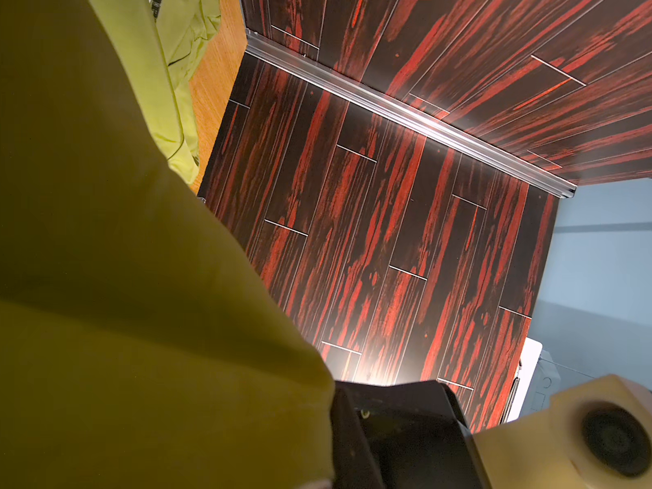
Let me know the depth of the spot at [264, 270].
=> about 67.3 cm
Let me know the depth of the spot at [363, 111].
=> about 71.0 cm
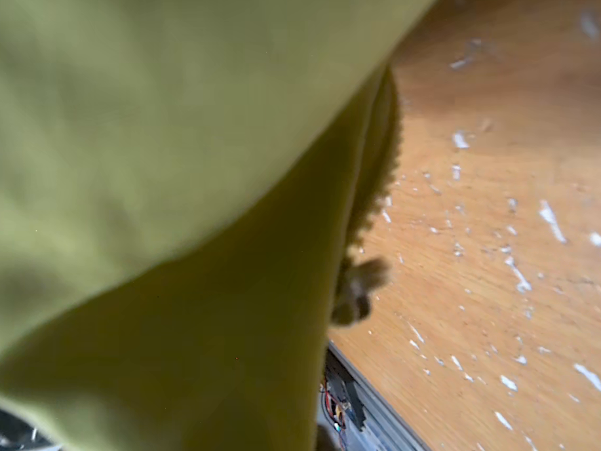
Let me know the depth of the spot at [435, 156].
=> about 17.5 cm
Let me know the depth of the spot at [571, 290].
=> about 14.5 cm
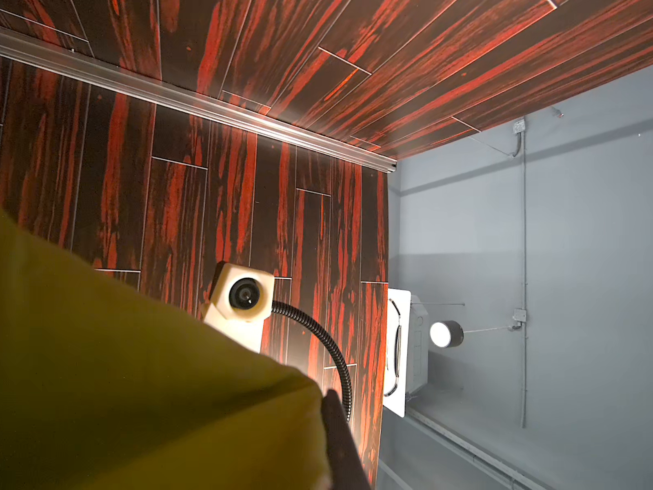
Let me know the depth of the spot at [178, 162].
=> about 59.8 cm
Let me know the depth of the spot at [172, 47].
=> about 46.7 cm
